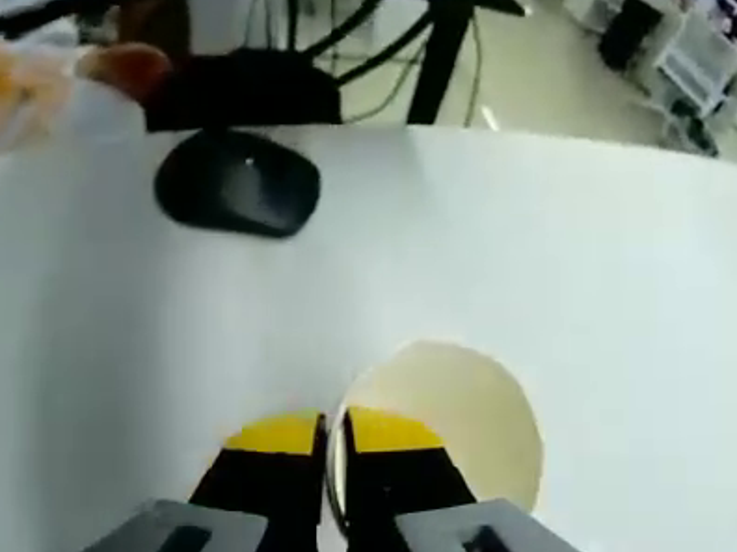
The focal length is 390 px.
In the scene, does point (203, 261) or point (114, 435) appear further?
point (203, 261)

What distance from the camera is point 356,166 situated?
254mm

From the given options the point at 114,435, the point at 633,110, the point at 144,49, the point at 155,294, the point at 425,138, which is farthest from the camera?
the point at 633,110

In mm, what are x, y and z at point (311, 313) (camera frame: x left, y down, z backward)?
(29, 19, -199)

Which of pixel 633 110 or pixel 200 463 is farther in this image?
pixel 633 110

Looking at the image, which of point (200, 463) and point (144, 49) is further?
point (144, 49)

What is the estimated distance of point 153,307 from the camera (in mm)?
181

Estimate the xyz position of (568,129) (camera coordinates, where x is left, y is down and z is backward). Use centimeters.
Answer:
(-105.0, -71.4, -174.0)

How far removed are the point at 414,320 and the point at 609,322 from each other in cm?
14.7

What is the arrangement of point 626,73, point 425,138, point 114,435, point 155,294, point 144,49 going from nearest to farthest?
point 114,435, point 155,294, point 425,138, point 144,49, point 626,73

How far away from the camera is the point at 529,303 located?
0.230 metres

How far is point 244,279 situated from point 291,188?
0.183 ft

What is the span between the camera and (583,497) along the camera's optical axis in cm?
17.6

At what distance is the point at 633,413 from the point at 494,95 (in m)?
1.857

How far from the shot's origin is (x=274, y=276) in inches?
8.06

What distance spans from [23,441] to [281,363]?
0.146m

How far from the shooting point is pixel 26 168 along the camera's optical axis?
0.198m

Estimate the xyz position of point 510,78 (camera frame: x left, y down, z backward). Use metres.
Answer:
(-0.807, -1.041, -1.859)

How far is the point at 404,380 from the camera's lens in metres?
0.116

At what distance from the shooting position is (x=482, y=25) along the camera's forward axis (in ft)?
7.176

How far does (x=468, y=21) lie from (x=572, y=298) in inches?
10.19

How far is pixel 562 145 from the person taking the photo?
32.3 centimetres

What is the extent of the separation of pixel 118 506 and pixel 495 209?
11.18 inches
